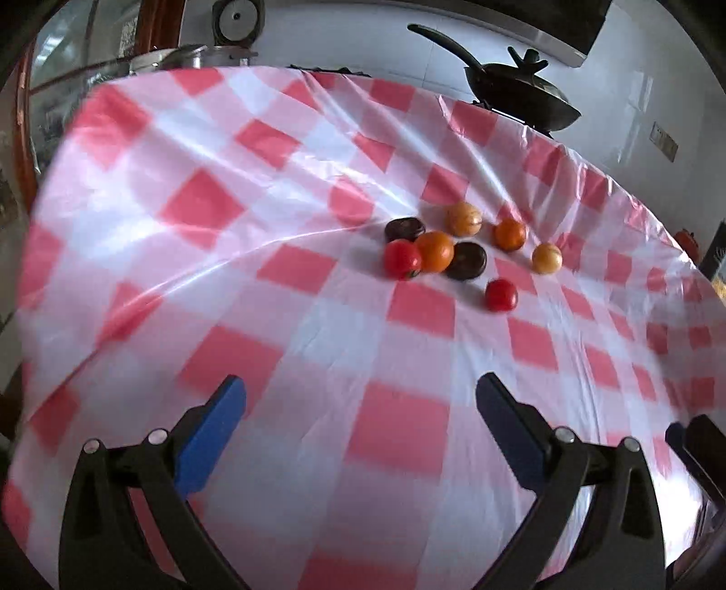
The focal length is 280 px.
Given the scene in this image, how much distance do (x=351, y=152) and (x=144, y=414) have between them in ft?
1.032

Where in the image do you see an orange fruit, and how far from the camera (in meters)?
[434, 251], 0.249 meters

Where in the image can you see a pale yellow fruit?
(463,219)

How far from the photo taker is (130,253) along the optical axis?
14.8cm

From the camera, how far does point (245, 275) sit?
220 mm

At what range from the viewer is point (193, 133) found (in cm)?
15.6

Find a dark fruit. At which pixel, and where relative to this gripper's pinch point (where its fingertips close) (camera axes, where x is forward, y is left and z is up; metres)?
(466, 260), offset (0.132, -0.104, 0.073)

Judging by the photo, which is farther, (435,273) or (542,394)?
(435,273)

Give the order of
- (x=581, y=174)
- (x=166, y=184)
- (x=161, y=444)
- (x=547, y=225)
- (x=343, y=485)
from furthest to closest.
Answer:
(x=547, y=225) > (x=581, y=174) > (x=166, y=184) > (x=343, y=485) > (x=161, y=444)

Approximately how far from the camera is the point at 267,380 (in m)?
0.158

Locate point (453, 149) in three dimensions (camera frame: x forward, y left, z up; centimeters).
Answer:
(31.8, -12.1, 19.8)

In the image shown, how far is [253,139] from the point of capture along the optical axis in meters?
0.215

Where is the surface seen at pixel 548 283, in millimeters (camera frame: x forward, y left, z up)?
(314, -250, 20)

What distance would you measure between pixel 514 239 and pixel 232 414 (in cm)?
36.6

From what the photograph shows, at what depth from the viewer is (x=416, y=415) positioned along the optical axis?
6.30 inches

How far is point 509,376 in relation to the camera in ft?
0.633

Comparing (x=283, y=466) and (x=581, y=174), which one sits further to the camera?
(x=581, y=174)

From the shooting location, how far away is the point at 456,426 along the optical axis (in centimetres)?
15.7

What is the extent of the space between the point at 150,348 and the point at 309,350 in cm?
11.6

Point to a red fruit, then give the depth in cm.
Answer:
(402, 259), 23.6 cm

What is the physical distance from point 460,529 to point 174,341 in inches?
8.50
